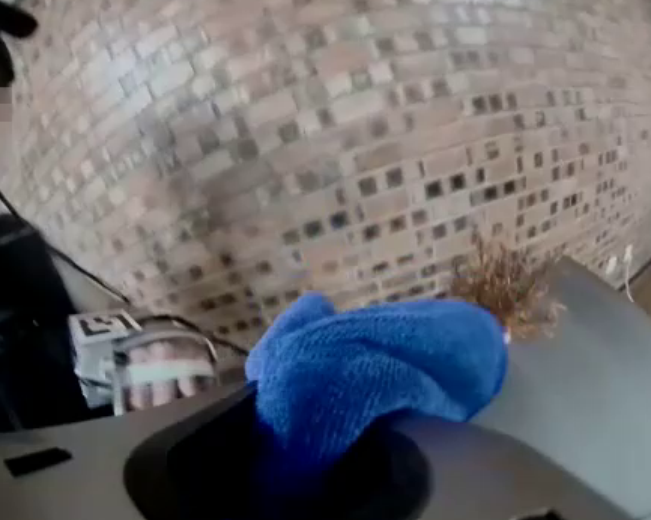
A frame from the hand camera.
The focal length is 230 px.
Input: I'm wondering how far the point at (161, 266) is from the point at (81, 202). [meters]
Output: 0.341 meters
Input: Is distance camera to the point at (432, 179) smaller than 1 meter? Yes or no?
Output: Yes
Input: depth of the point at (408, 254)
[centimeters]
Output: 66.4 centimeters
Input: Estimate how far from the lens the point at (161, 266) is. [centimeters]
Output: 57.7 centimeters
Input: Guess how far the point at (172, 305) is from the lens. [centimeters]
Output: 64.3 centimeters
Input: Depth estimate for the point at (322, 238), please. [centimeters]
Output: 60.8 centimeters
